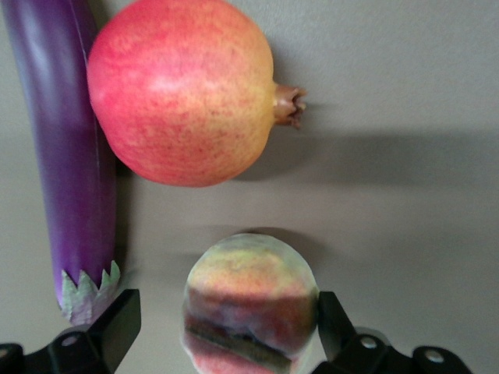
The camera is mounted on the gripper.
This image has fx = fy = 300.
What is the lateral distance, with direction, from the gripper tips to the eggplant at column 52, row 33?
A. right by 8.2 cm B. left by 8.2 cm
B. left by 8.2 cm
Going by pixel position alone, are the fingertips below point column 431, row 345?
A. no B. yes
A. no
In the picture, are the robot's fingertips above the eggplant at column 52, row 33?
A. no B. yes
A. no
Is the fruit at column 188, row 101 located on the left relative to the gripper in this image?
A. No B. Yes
B. Yes
